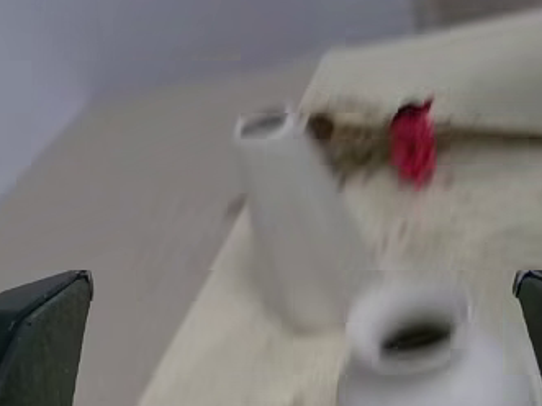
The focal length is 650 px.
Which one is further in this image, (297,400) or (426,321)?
(297,400)

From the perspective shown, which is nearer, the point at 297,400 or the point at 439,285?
the point at 439,285

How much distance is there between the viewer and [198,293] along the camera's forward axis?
507 mm

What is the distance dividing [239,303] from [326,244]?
0.102 m

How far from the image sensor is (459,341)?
219 millimetres

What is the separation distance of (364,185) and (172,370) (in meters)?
0.224

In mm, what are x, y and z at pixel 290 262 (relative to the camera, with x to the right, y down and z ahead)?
(12, 39, 411)

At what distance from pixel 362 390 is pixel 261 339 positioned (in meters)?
0.220

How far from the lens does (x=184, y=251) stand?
1.846 feet

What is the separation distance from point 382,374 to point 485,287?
8.40 inches

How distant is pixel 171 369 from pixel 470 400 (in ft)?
0.879

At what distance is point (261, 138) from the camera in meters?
0.380

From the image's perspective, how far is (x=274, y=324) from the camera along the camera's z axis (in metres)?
0.445

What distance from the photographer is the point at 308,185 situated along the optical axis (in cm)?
39.1

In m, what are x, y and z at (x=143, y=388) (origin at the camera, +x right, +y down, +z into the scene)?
(-0.089, 0.129, 0.437)

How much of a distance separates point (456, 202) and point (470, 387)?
0.285 m

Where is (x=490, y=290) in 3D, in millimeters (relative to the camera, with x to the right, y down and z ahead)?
(136, 55, 405)

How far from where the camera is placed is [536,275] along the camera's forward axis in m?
0.102

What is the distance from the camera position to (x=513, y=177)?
0.491 metres

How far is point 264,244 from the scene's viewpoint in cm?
40.6
